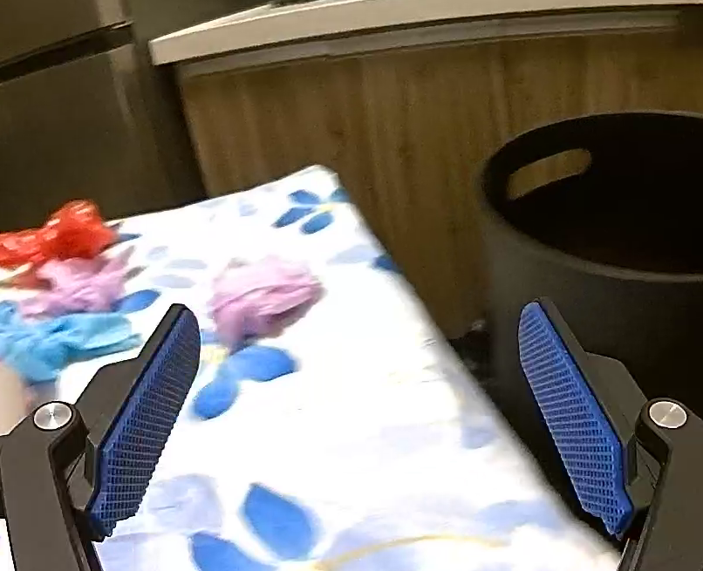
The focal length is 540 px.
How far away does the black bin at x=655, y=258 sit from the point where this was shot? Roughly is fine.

39 cm

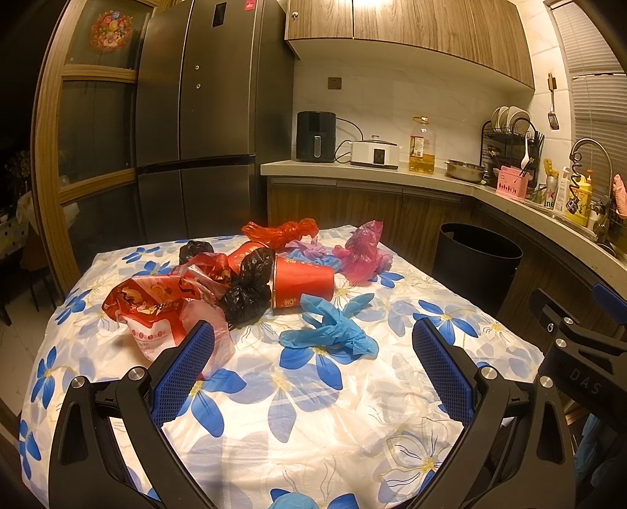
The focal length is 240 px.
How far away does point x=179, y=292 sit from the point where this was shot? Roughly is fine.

24 cm

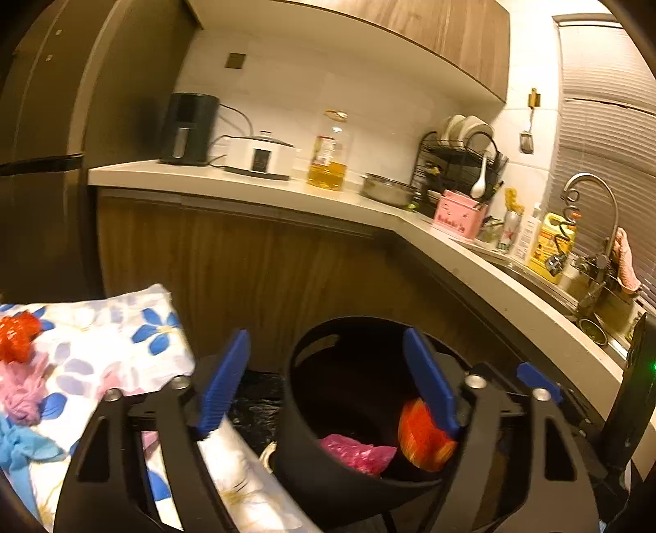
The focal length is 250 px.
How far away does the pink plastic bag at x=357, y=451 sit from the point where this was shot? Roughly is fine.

30 cm

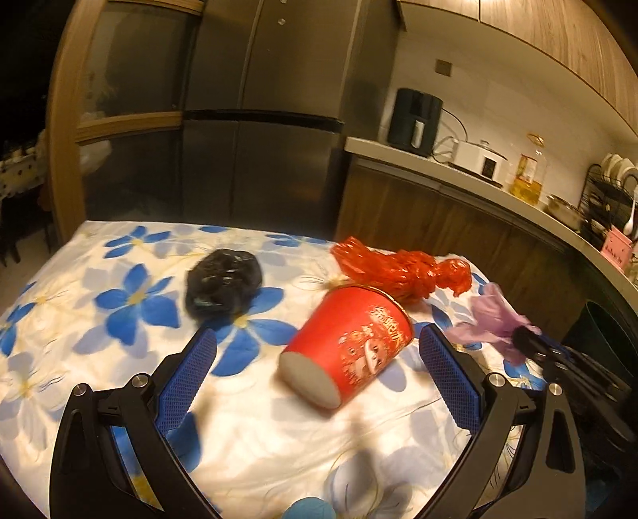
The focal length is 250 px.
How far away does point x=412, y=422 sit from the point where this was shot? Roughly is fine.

15 cm

